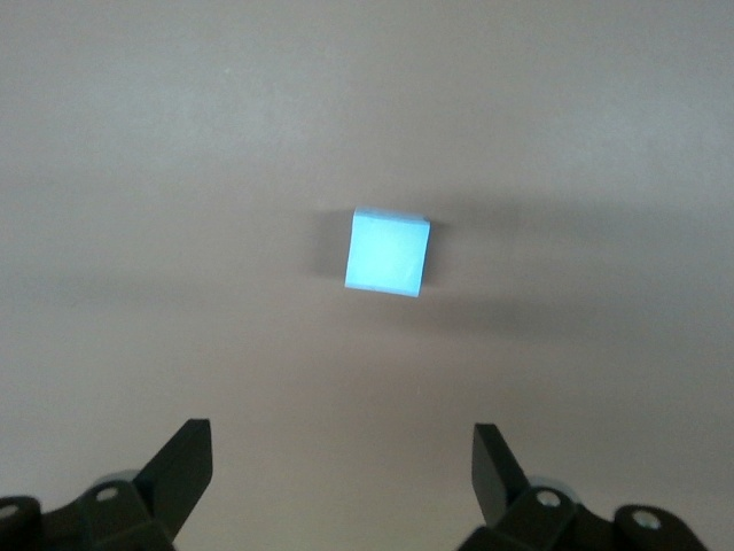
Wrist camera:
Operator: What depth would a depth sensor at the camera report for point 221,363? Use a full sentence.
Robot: The photo places point 221,363 at a depth of 44.6 cm.
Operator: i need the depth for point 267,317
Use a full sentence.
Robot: The camera's distance to point 267,317 comes out to 43.4 cm.
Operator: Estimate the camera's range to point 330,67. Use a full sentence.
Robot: From the viewpoint of this photo, point 330,67 is 37.8 cm away.
